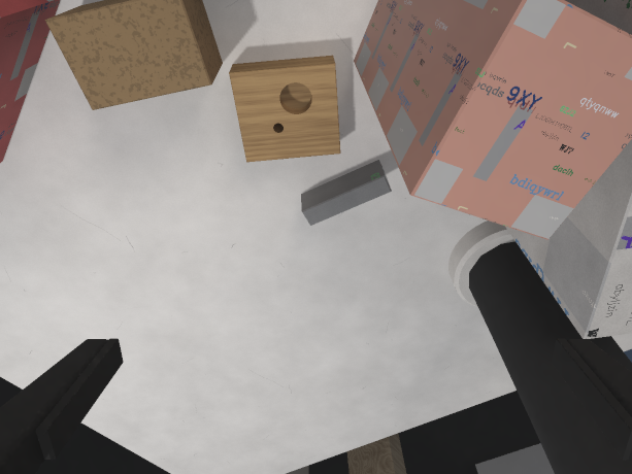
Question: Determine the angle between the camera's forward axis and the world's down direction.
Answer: 37 deg

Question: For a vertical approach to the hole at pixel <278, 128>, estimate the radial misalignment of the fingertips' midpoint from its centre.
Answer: 4 centimeters

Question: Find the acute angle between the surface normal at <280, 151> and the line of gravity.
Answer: 0 deg

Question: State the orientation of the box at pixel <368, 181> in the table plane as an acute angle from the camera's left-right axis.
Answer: 26 deg

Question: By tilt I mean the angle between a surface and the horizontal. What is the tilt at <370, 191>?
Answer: 0 deg

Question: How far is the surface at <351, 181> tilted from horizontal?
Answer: 90 deg

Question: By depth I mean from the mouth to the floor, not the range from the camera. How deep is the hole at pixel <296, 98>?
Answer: 1 centimeter

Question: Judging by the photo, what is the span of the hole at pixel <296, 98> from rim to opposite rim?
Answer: 2 centimeters

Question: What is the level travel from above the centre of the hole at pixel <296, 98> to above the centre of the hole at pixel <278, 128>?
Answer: 2 centimeters

